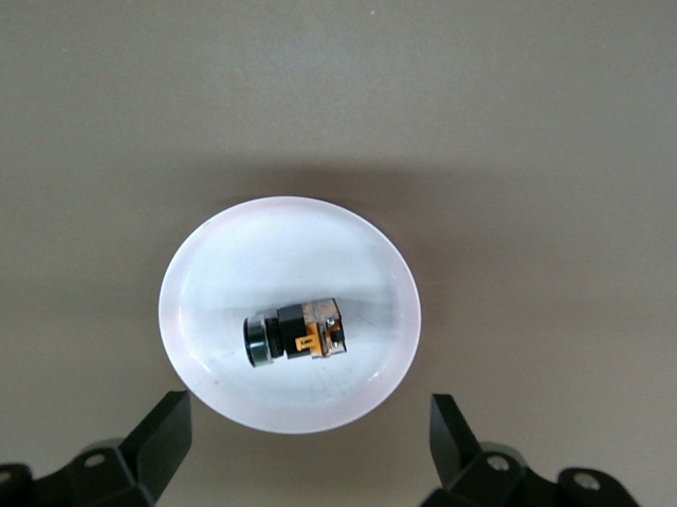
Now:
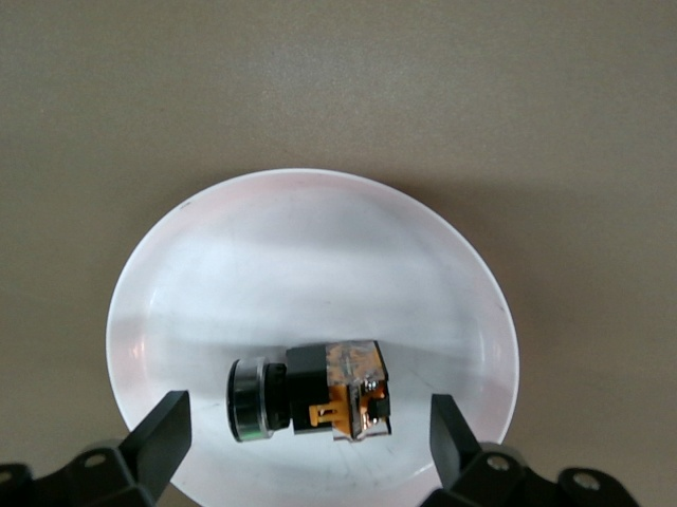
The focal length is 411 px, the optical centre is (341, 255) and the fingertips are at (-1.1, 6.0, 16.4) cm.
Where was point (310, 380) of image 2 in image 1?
[294, 323]
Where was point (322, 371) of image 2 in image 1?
[301, 318]
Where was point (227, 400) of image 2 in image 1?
[245, 342]
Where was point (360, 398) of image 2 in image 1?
[325, 331]
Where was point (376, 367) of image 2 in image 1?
[333, 312]
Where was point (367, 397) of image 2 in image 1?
[329, 331]
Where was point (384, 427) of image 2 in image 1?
[342, 347]
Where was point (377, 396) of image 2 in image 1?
[335, 329]
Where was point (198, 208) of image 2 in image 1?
[212, 226]
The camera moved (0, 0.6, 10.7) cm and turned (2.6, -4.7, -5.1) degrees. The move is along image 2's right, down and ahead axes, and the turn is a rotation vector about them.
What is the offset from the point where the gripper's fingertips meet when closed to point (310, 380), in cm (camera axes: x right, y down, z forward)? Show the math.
Match in image 1: (294, 323)
Lens distortion: small
With the camera's turn undone = (294, 323) rotated by (-2.6, 4.7, 5.1) degrees = (321, 339)
Shift in y = 339 − 380 = -41 px
Pixels from centre = 339 − 255 = 84 px
Depth = (focal length × move down − pixels from centre × move ahead) ÷ shift = (411 × 0.6 − 84 × 10.7) ÷ (-41) = (246.6 − 898.8) ÷ (-41) = -652.2 ÷ (-41) = 15.9 cm
Right of the camera = (x − centre x) × depth ÷ focal length = (310 − 341) × 15.9 ÷ 411 = -1.2 cm
Down from the camera = (y − centre y) × depth ÷ focal length = (380 − 255) × 15.9 ÷ 411 = 4.8 cm
Offset = (right, down, depth) − fingertips = (-1.2, 4.8, 15.9) − (-1.1, 6.0, 16.4) = (-0.1, -1.2, -0.5) cm
Between the fingers? maybe
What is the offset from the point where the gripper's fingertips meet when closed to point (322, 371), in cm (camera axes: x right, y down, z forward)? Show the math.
Match in image 1: (301, 318)
Lens distortion: small
With the camera's turn undone = (301, 318) rotated by (-2.6, 4.7, 5.1) degrees = (328, 335)
Shift in y = 335 − 371 = -36 px
Pixels from centre = 335 − 255 = 80 px
Depth = (focal length × move down − pixels from centre × move ahead) ÷ shift = (411 × 0.6 − 80 × 10.7) ÷ (-36) = (246.6 − 856) ÷ (-36) = -609.4 ÷ (-36) = 16.9 cm
Right of the camera = (x − centre x) × depth ÷ focal length = (322 − 341) × 16.9 ÷ 411 = -0.8 cm
Down from the camera = (y − centre y) × depth ÷ focal length = (371 − 255) × 16.9 ÷ 411 = 4.8 cm
Offset = (right, down, depth) − fingertips = (-0.8, 4.8, 16.9) − (-1.1, 6.0, 16.4) = (0.3, -1.2, 0.5) cm
Between the fingers? maybe
